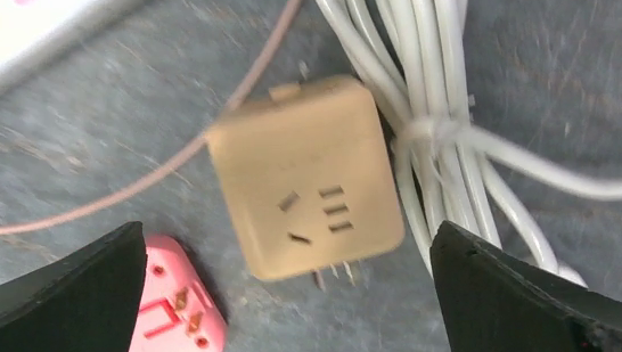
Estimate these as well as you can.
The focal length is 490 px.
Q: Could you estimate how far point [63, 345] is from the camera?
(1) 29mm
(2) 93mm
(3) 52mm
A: 2
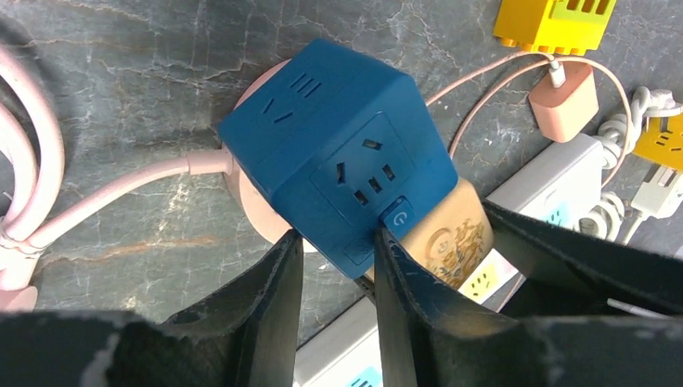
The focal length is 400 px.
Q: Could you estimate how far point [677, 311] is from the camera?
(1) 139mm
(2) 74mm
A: 1
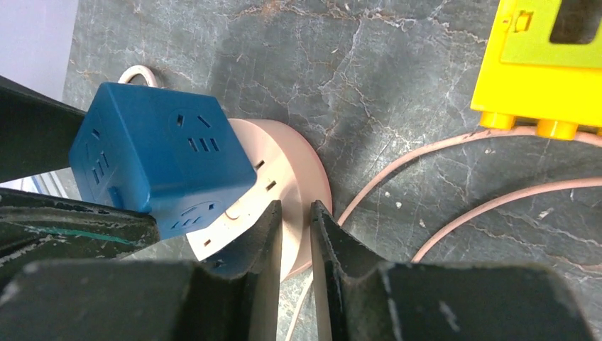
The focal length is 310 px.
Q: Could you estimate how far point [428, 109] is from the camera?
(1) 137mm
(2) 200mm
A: 1
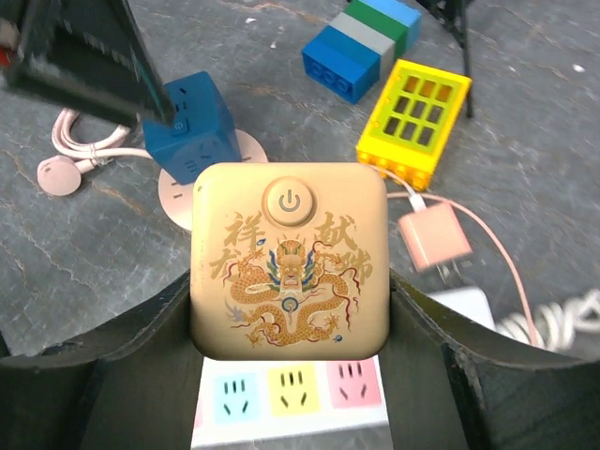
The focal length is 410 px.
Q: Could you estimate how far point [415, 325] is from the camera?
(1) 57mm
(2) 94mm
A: 2
